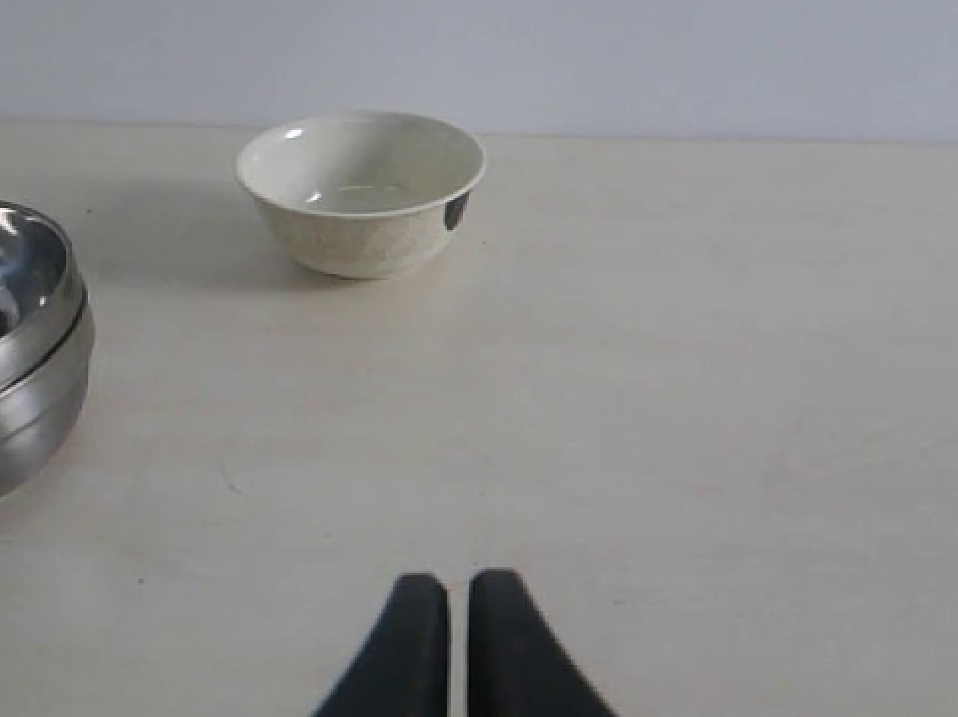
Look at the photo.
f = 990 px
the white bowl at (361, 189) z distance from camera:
56.1 centimeters.
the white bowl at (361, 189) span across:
10.7 centimeters.
